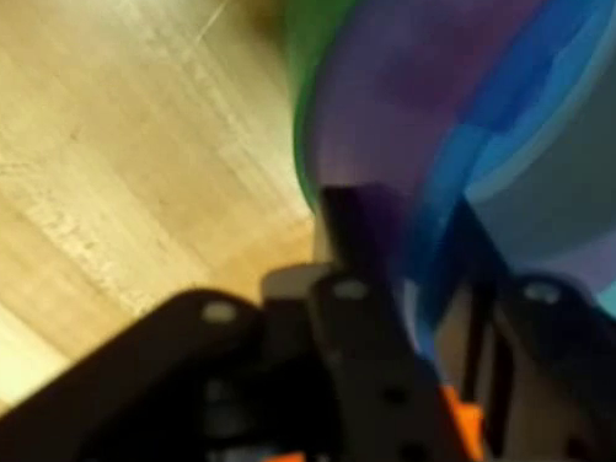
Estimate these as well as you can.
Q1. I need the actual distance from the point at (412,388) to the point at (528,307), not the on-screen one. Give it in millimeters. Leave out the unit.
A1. 34

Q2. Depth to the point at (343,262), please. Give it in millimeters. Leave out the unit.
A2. 140

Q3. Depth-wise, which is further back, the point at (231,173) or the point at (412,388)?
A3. point at (231,173)

